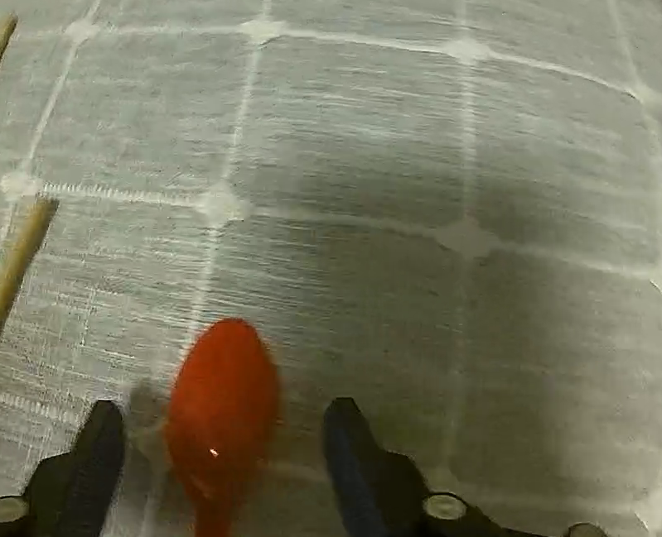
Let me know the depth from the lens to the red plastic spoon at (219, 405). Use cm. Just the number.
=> 11.8
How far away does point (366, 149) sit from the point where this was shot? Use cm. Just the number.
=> 14.9
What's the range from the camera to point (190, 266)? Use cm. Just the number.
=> 13.6
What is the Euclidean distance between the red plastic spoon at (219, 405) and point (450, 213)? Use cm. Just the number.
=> 8.1
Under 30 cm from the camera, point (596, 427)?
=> yes
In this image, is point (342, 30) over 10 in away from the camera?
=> no
